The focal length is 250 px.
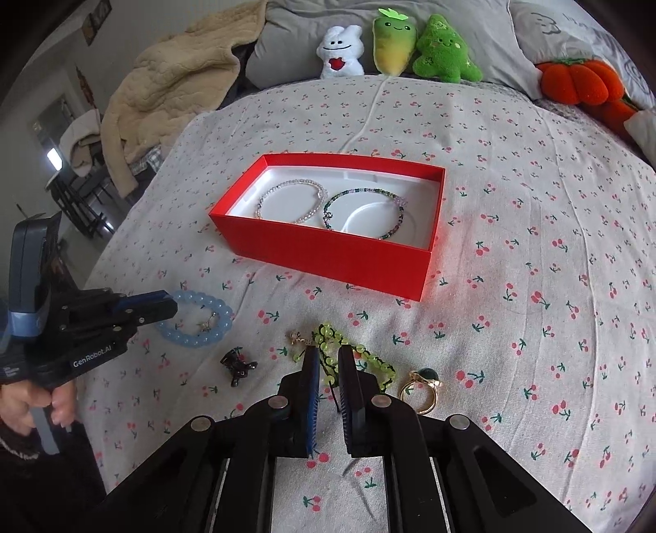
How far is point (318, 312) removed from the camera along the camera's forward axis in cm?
18.5

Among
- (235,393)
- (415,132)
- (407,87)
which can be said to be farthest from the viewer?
(407,87)

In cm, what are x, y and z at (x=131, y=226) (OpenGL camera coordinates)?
(-45.0, 14.0, -43.3)

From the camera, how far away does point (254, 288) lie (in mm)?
209

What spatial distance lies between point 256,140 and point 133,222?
353 mm

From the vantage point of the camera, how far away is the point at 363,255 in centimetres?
15.7

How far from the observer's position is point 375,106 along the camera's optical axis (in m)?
0.326

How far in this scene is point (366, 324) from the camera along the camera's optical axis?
172 millimetres

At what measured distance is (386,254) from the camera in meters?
0.146

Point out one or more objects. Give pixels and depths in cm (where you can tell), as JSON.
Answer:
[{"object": "gold ring", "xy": [422, 388]}, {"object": "little gold earring", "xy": [296, 338], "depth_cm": 17.9}, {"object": "cherry sheet", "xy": [533, 246], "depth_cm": 17.1}, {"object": "green bead bracelet", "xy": [359, 355]}, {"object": "red box", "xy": [340, 254], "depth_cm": 16.6}]

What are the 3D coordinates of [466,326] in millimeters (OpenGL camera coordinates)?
(92, -26, -151)

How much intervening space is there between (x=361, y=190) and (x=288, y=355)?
14.3 centimetres

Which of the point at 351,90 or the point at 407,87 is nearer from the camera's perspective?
the point at 407,87

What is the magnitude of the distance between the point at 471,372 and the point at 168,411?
227 mm

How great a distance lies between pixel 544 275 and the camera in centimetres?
15.4

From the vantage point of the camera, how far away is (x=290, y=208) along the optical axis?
0.673 ft

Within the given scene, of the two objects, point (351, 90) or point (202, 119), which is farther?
point (202, 119)

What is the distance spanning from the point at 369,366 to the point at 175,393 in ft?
0.512
